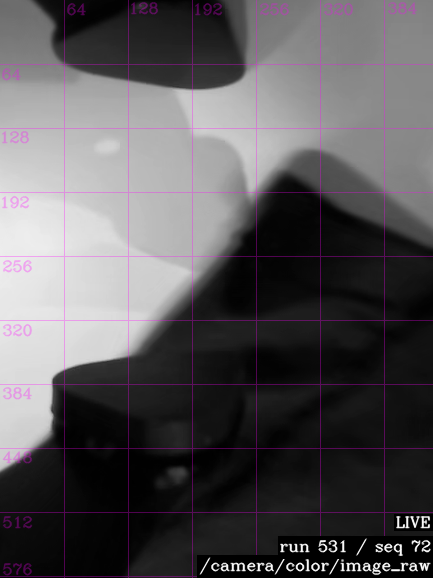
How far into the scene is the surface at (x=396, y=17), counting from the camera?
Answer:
3.8 inches
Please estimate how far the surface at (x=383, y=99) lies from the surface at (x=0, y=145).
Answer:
3.9 inches
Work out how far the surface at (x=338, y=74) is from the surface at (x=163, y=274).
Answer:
2.8 inches
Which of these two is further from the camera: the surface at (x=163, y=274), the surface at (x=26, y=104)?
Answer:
the surface at (x=163, y=274)
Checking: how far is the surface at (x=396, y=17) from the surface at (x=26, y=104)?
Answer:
3.6 inches
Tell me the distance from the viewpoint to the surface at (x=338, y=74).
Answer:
4.1 inches
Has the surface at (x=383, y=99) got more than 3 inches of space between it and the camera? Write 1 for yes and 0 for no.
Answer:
1
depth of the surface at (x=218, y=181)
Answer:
4.7 inches
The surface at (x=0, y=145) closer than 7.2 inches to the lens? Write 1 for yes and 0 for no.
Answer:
1
